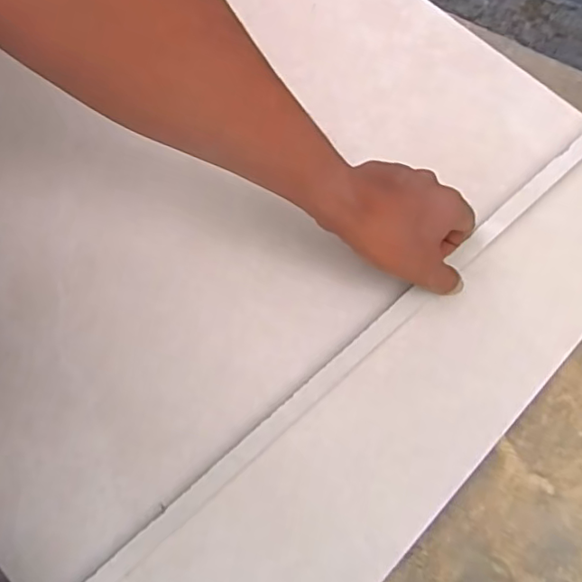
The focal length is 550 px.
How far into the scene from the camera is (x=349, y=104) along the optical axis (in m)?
0.500

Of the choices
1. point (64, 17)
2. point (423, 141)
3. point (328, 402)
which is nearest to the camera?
point (64, 17)

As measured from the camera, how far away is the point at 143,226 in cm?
45.5

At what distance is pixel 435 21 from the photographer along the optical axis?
21.07 inches

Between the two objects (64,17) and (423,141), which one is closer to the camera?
(64,17)

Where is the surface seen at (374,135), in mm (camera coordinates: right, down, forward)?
(73, -139, 492)

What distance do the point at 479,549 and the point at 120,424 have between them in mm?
281

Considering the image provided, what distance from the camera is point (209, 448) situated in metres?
0.408

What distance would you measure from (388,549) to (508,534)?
95 mm

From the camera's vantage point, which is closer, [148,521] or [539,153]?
[148,521]

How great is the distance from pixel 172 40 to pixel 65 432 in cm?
29.9

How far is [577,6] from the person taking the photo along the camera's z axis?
0.582m

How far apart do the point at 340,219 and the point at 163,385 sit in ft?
0.617

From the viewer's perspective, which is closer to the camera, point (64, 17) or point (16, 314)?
point (64, 17)

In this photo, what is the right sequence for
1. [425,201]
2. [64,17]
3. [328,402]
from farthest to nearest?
[328,402], [425,201], [64,17]

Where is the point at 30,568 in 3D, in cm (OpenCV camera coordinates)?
(-18.3, 19.4, 38.2)

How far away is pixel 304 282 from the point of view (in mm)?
454

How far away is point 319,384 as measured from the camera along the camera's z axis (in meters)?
0.429

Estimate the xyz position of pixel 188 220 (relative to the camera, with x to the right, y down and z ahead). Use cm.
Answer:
(-8.8, -6.0, 45.8)

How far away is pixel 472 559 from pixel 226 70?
15.09 inches

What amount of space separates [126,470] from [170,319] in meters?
0.117

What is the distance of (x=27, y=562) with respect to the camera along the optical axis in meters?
0.384

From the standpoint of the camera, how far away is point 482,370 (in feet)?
1.475
